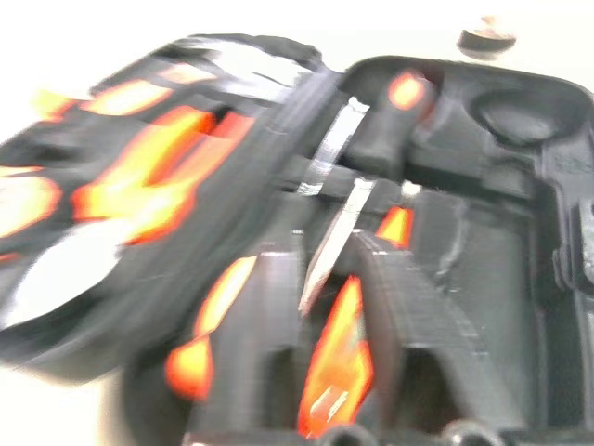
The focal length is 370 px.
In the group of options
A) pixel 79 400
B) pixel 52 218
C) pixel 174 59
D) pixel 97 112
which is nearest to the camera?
pixel 79 400

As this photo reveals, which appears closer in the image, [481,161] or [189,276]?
[189,276]

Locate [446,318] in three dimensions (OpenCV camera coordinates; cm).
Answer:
(2.6, 1.6, 6.4)

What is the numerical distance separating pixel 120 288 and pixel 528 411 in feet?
0.464

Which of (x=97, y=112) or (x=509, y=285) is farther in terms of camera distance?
(x=97, y=112)

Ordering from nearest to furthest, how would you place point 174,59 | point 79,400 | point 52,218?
point 79,400 → point 52,218 → point 174,59

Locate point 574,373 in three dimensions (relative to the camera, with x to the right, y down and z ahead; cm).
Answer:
(8.4, 4.5, 10.9)

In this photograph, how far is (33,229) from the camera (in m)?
0.153

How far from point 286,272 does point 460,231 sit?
0.334 feet

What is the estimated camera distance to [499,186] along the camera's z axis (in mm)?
168

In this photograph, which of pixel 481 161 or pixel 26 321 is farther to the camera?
pixel 481 161

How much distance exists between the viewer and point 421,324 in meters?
0.062

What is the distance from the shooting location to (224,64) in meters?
0.250

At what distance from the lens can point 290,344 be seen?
0.060 metres

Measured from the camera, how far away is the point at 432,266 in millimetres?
136

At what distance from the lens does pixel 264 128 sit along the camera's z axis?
19.2 centimetres

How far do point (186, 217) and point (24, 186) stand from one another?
0.085m

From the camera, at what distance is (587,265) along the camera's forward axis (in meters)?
0.126

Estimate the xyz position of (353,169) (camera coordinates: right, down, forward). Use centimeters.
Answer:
(2.8, -2.7, 17.9)

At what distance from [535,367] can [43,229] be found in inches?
7.67

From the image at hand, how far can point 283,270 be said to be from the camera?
7.4 centimetres

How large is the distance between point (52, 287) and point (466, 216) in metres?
0.171
